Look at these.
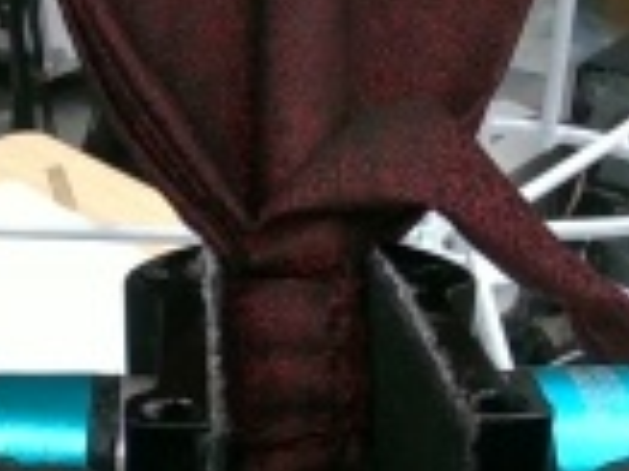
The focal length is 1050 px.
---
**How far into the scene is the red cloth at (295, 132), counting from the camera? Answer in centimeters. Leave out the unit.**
11.8

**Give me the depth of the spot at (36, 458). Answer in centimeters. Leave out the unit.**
8.1

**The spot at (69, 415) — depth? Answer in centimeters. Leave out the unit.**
8.4

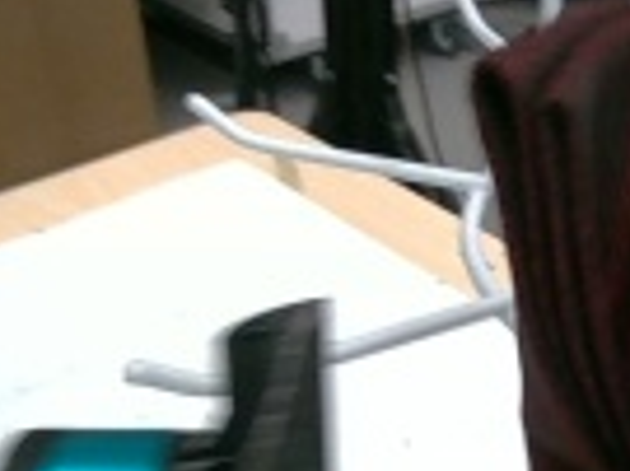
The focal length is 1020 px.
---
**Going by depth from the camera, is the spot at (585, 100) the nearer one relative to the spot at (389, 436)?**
yes

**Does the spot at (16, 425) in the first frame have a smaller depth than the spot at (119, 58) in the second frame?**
yes

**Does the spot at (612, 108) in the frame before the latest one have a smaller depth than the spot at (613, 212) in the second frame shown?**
no

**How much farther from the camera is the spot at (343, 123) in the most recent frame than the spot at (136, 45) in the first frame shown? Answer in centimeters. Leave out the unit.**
135.6

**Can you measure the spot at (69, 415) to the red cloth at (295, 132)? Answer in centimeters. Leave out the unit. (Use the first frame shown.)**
4.6

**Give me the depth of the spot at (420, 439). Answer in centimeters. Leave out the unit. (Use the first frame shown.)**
9.1

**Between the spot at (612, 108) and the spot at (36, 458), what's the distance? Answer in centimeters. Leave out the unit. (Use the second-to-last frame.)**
157.3

